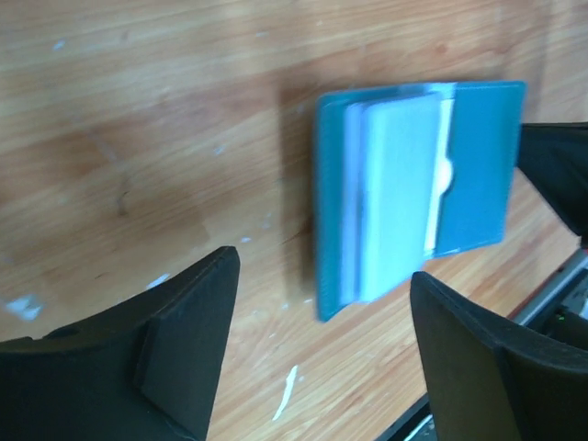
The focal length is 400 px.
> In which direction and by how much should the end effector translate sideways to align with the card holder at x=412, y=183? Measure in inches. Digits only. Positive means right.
1.7
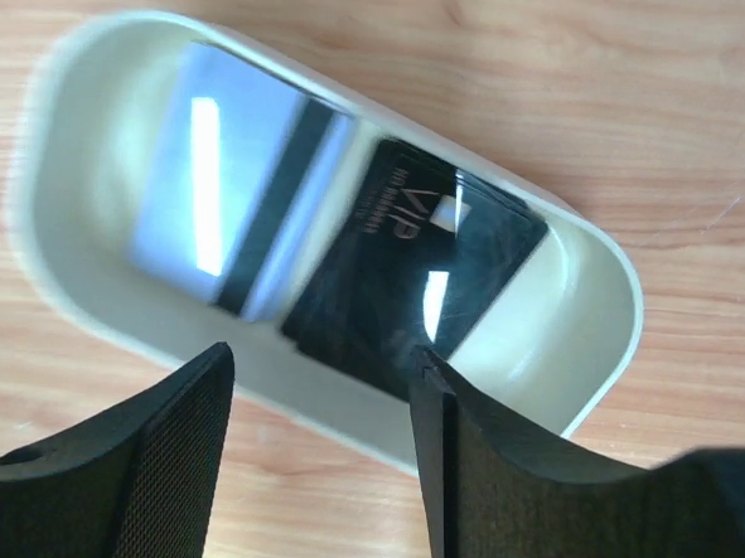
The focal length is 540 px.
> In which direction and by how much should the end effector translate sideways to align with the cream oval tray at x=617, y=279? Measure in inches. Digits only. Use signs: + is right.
3.8
